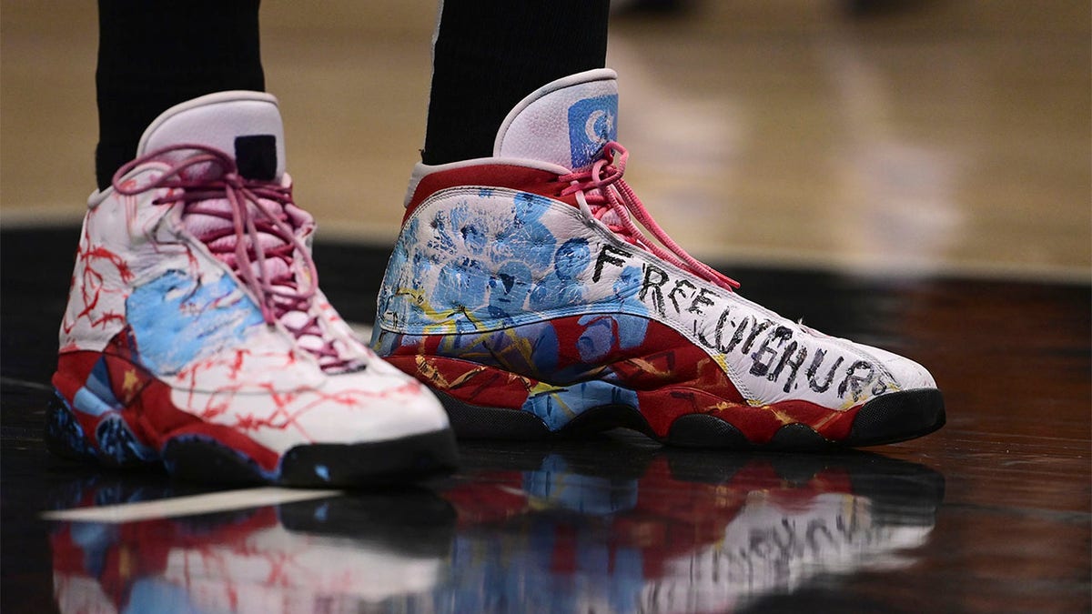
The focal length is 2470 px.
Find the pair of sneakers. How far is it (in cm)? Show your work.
Pixel: (446, 331)
Edges: (72, 298), (930, 377)
Size in pixels = √((930 − 72)² + (377 − 298)²) = 862 px
Real size ≈ 49.9 cm
Depth = focal length × real size ÷ size in pixels = 2470 × 49.9 ÷ 862 = 143.0 cm
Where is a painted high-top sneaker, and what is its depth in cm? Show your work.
Pixel: (608, 309)
Edges: (408, 217), (927, 432)
Size in pixels = √((927 − 408)² + (432 − 217)²) = 562 px
Real size ≈ 33.4 cm
Depth = focal length × real size ÷ size in pixels = 2470 × 33.4 ÷ 562 = 146.8 cm
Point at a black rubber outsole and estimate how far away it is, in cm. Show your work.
Pixel: (709, 427)
Edges: (451, 423), (940, 423)
Size in pixels = 940 − 451 = 489 px
Real size ≈ 28.5 cm
Depth = focal length × real size ÷ size in pixels = 2470 × 28.5 ÷ 489 = 144.0 cm
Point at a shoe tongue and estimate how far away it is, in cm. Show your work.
Pixel: (224, 132)
Edges: (148, 126), (283, 136)
Size in pixels = √((283 − 148)² + (136 − 126)²) = 135 px
Real size ≈ 7.2 cm
Depth = focal length × real size ÷ size in pixels = 2470 × 7.2 ÷ 135 = 131.7 cm
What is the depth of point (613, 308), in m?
1.464
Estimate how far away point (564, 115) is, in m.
1.468
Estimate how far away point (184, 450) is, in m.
1.277
